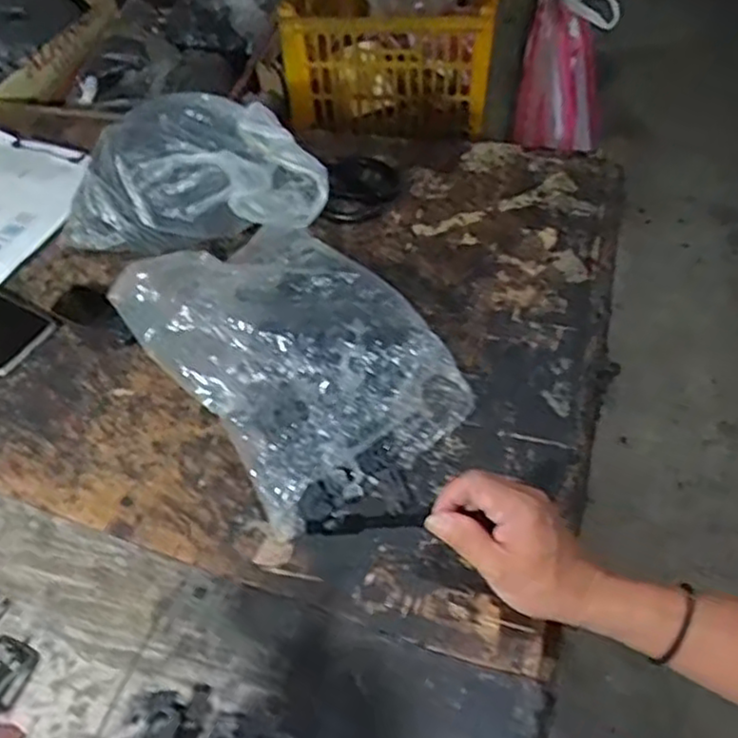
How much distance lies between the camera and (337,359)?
598 mm

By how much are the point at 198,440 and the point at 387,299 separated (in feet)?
0.692

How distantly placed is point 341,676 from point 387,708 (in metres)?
0.037

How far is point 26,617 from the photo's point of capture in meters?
0.537

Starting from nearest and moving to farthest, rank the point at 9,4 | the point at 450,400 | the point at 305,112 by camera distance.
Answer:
the point at 450,400, the point at 305,112, the point at 9,4

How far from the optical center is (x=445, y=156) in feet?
2.767

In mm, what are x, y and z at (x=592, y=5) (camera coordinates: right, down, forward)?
(242, -395, 769)

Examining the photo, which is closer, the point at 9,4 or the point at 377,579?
the point at 377,579

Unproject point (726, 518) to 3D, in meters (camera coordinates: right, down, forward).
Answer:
(0.660, 0.277, 1.309)

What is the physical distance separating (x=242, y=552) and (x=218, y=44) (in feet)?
3.306

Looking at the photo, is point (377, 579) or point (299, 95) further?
point (299, 95)

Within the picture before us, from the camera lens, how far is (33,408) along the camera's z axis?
66.6cm

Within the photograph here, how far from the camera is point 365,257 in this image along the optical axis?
0.748 meters

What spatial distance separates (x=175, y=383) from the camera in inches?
26.27

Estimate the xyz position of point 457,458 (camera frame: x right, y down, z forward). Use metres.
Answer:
(0.074, 0.074, 0.586)

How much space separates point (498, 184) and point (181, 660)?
579mm

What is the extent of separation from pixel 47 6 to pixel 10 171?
513mm

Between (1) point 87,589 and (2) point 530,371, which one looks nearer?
(1) point 87,589

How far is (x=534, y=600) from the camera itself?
0.462 meters

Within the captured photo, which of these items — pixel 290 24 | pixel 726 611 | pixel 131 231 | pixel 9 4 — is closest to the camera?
pixel 726 611

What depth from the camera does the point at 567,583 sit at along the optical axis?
1.492 feet

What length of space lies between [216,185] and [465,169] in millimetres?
300

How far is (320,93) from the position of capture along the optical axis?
3.370 feet
